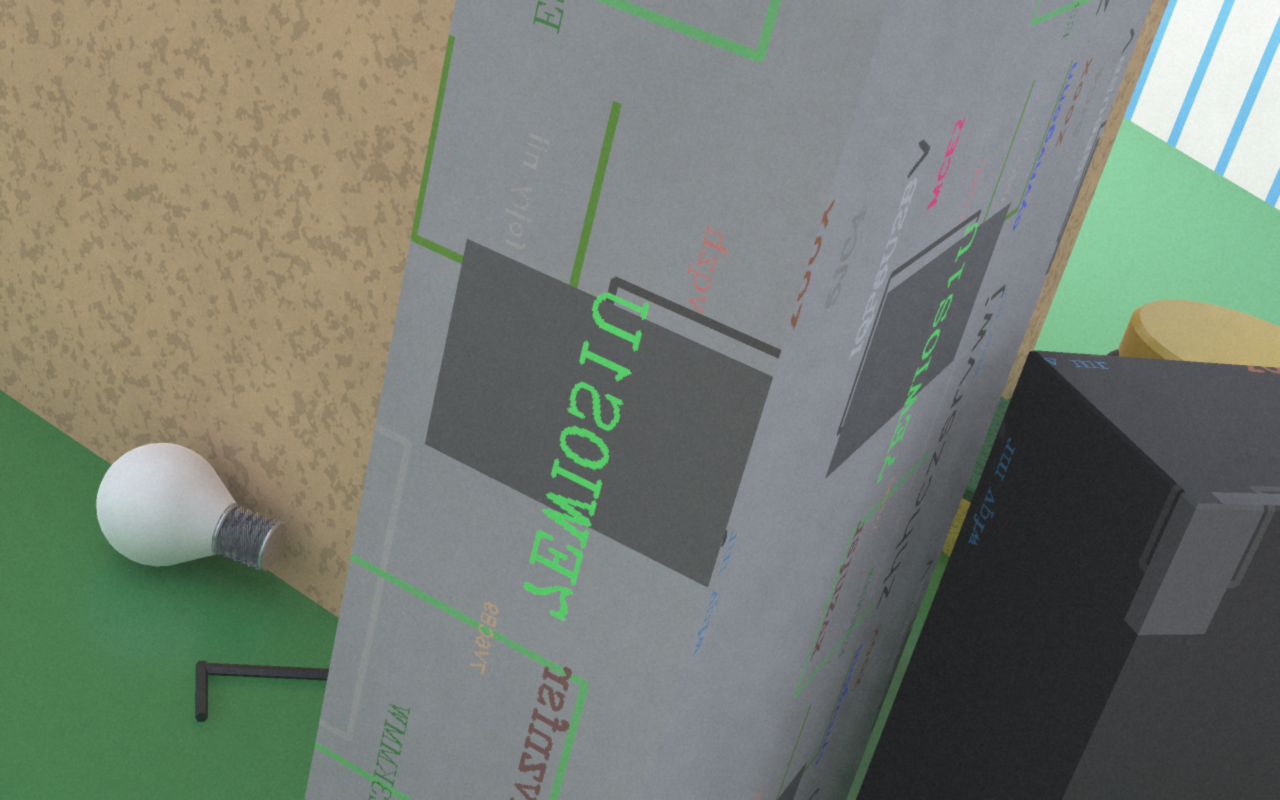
Range to the hex key near (245,672), in m?

About 0.48 m.

I'd like to know which is nearer the camera: point (167,470) or point (1035,291).

Point (1035,291).

what is distance of the bulb near (180,511) to the camera
(in m)

About 0.50 m.

Which is the more distant of point (377,620) and point (937,575)?

Point (937,575).

Let me know the depth of point (1207,109). (in m)

About 1.29 m.

distance the bulb near (180,511) and point (1099,147)
(in m)

About 0.44 m.

Tell me how far into the scene point (1099,147) sits, measured from the camera. (in m)

About 0.73 m.

